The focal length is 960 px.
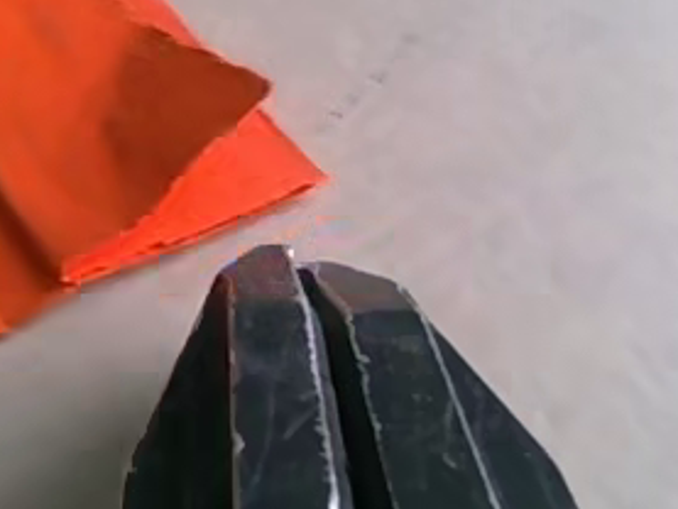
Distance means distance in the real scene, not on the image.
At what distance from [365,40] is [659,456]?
71 mm

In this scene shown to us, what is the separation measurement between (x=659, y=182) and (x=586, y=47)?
2.8cm

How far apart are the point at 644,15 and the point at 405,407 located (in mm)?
107

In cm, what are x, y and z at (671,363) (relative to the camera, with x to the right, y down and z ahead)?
(3.7, 1.2, 11.4)

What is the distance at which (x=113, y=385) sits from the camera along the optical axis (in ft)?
0.342

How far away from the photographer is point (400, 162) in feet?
0.422

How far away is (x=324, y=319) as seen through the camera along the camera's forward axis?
0.082 metres

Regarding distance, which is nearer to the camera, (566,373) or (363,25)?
(566,373)

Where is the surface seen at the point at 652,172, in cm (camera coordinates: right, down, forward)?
(4.2, -1.1, 13.3)

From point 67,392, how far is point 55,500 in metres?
0.012

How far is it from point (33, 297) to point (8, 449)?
0.77 inches

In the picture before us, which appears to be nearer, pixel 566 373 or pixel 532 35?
pixel 566 373

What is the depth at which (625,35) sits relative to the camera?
15.1cm

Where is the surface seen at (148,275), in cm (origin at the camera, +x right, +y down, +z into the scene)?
(-2.3, 0.2, 11.4)

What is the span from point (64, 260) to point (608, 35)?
0.298ft

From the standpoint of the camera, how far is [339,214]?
122 mm

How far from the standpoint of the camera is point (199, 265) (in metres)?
0.116

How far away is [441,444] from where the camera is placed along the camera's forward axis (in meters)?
0.068

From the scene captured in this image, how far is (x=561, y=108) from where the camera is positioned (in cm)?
13.9

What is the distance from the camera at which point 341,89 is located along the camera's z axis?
135mm
